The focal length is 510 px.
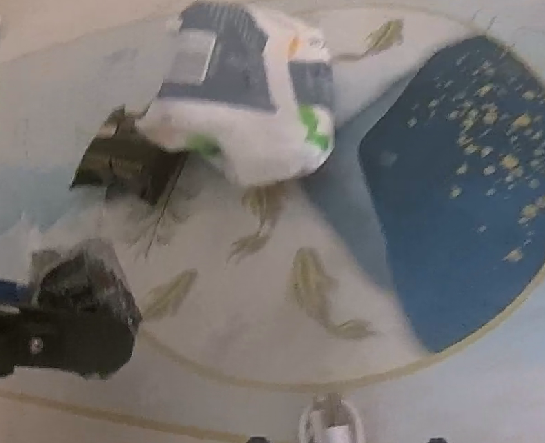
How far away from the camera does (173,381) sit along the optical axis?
0.18 meters

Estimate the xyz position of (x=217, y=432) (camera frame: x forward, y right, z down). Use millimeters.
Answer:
(164, -20, 71)

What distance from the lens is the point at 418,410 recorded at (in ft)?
0.48

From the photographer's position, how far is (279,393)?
16.5 centimetres

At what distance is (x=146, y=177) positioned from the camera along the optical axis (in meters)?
0.22

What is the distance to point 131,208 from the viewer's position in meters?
0.24

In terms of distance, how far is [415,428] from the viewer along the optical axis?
0.14 m

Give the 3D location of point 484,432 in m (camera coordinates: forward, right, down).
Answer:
(0.136, 0.064, 0.063)

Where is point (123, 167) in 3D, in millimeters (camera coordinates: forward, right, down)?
(216, -65, -25)

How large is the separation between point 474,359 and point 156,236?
0.461 feet

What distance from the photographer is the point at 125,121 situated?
0.23 meters

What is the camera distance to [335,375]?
16.2 cm

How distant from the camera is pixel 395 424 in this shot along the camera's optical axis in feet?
0.48

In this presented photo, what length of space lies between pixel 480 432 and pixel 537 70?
180mm
